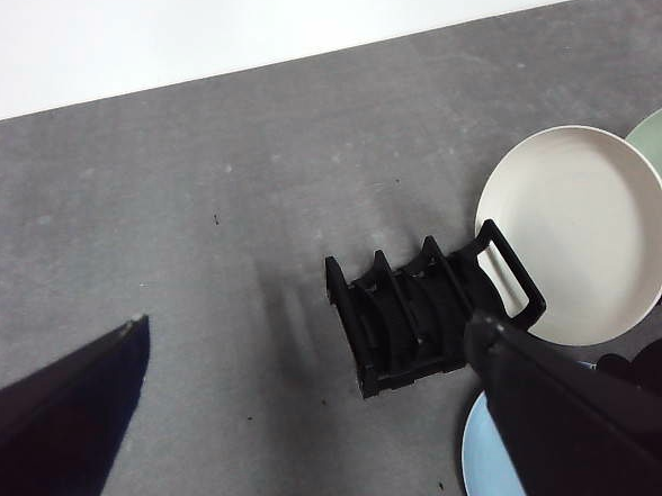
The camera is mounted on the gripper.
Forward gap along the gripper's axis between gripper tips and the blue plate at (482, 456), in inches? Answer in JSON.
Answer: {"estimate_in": 10}
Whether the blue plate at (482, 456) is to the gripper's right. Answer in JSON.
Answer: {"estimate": true}
